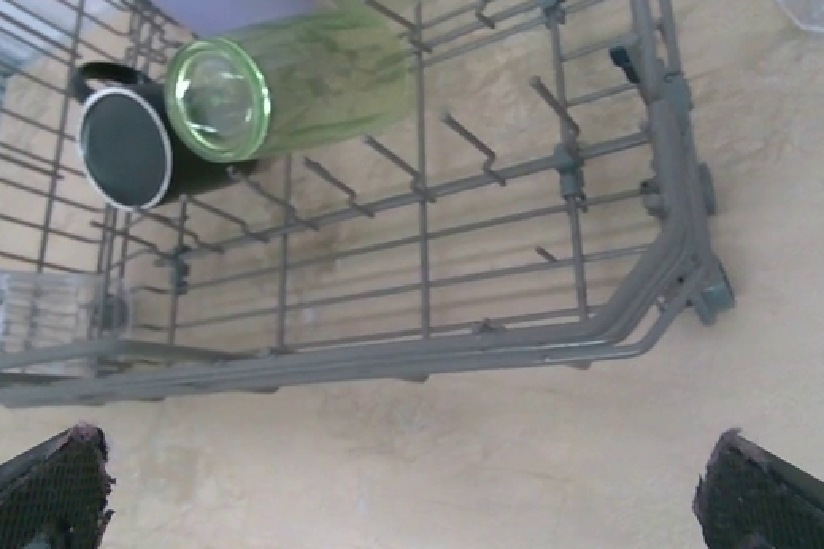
Question: If the paler yellow-green cup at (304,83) is nudged a bit to the right in the camera view, does the horizontal gap between it and the dark mug shrink?
A. yes
B. no
Answer: B. no

Question: If something is placed just right of the dark mug in the picture, is it on the side of the dark mug that faces the paler yellow-green cup?
A. yes
B. no
Answer: A. yes

